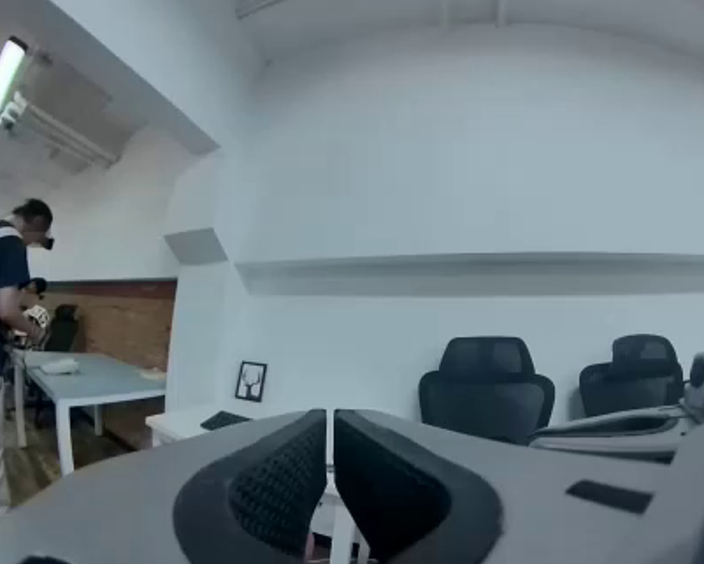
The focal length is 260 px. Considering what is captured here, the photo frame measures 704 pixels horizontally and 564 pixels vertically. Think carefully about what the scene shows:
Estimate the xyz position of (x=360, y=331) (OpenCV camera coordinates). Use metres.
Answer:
(0.044, 0.236, 1.256)

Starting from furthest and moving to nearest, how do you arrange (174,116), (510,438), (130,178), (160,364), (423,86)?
1. (130,178)
2. (160,364)
3. (423,86)
4. (174,116)
5. (510,438)

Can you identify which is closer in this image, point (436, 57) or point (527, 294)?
point (527, 294)

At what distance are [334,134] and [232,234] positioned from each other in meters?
0.775

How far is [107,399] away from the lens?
939mm

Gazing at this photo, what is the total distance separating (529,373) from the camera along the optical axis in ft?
2.953

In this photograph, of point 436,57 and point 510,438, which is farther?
point 436,57

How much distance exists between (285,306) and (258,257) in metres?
0.299

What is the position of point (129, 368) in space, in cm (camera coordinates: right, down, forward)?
(-160.5, 63.9, 149.3)

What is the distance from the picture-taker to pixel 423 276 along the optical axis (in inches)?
48.57

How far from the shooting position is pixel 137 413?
60.09 inches

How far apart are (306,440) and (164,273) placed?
190.9 cm

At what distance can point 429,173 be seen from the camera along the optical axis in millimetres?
1136

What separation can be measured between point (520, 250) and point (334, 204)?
32.90 inches

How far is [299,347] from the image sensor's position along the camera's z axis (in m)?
1.315

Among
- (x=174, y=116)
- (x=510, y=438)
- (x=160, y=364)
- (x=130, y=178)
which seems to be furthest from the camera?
(x=130, y=178)

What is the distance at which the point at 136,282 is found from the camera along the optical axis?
178.4 cm

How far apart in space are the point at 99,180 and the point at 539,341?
13.784 feet

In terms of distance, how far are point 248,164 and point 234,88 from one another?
54.2 cm

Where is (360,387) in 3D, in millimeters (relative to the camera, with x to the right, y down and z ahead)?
(46, 495, 1197)

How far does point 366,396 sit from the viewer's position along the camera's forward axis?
3.878 ft

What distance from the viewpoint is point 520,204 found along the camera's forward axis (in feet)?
3.302
